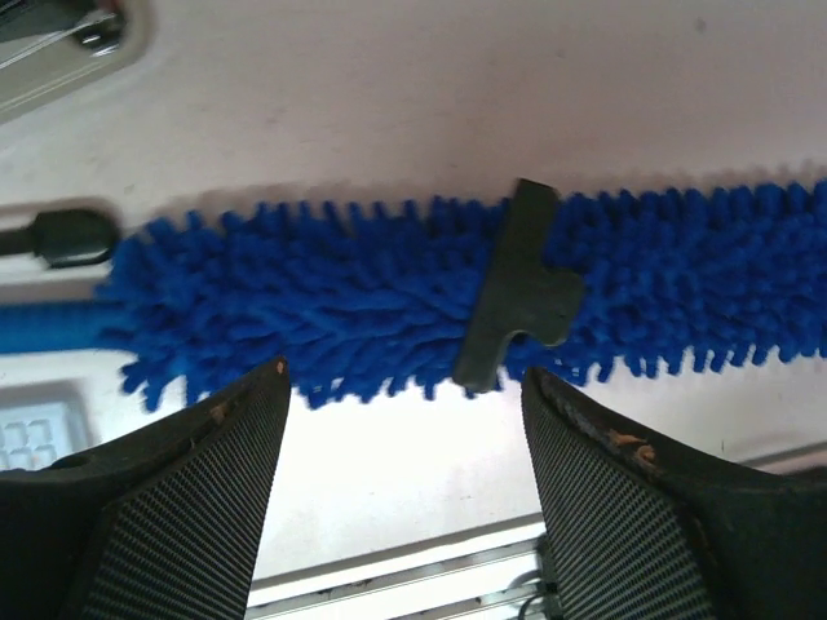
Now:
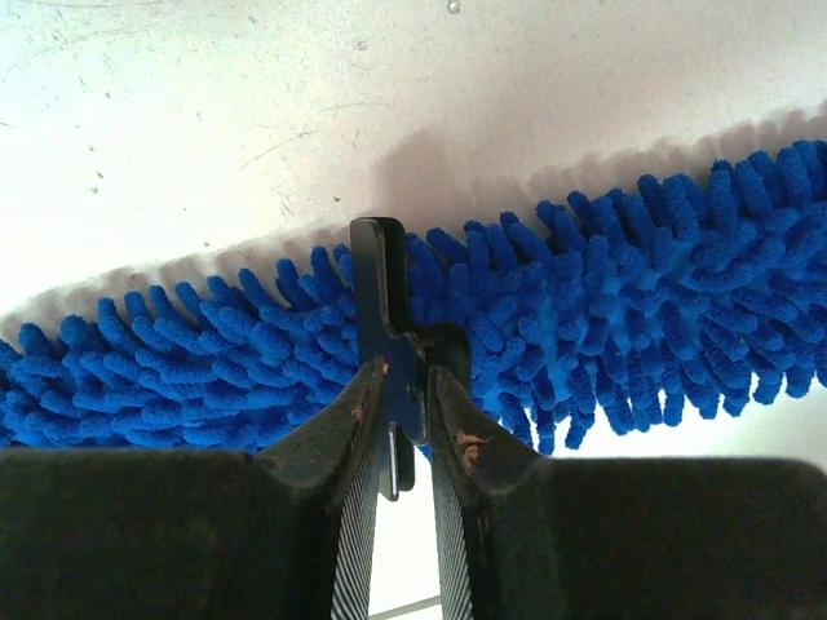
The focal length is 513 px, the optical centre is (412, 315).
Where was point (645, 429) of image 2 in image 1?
[657, 373]
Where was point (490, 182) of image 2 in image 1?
[564, 175]
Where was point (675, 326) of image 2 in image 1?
[689, 287]
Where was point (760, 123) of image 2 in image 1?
[742, 171]
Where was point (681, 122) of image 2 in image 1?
[693, 160]
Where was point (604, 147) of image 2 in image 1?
[643, 167]
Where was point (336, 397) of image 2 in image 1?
on the gripper
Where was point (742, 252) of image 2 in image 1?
[735, 243]
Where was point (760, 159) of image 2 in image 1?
[745, 189]
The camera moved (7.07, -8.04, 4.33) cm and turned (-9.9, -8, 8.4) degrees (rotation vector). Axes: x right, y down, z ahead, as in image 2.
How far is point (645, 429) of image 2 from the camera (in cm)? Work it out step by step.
Same point in image 1: (657, 373)
Lens distortion: small
Corrected for the turn = (657, 373) rotated by (9.9, 8, -8.4) degrees = (752, 240)
Disparity in y = 240 - 429 = -189 px
Pixels from centre = 240 - 315 = -75 px
Depth = (focal length * move down - pixels from centre * move ahead) / disparity = (513 * (-8.04) - (-75) * 4.33) / (-189) = (-4124.52 - (-324.75)) / (-189) = -3799.77 / (-189) = 20.1 cm
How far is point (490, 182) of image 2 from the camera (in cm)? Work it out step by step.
Same point in image 1: (564, 175)
Lens distortion: small
Corrected for the turn = (564, 175) rotated by (9.9, 8, -8.4) degrees = (628, 34)
Disparity in y = 34 - 182 = -148 px
Pixels from centre = 34 - 315 = -281 px
Depth = (focal length * move down - pixels from centre * move ahead) / disparity = (513 * (-8.04) - (-281) * 4.33) / (-148) = (-4124.52 - (-1216.73)) / (-148) = -2907.79 / (-148) = 19.6 cm
